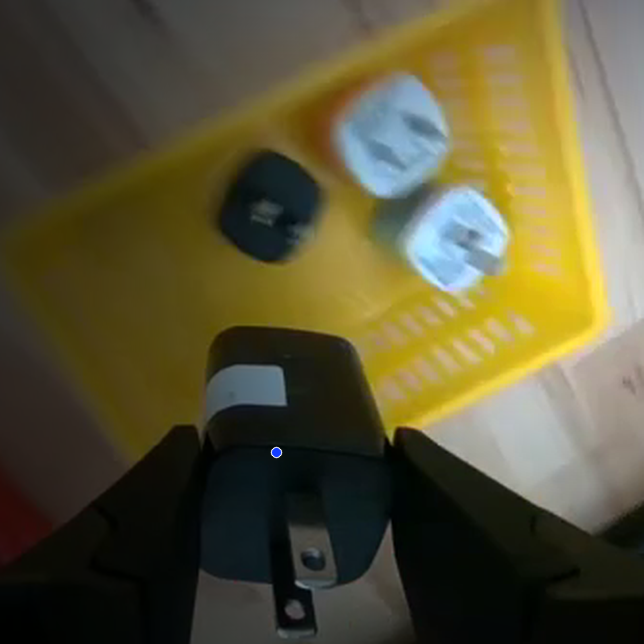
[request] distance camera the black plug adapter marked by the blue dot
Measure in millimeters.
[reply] ~91 mm
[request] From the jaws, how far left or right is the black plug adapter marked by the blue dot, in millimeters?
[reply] 5 mm left
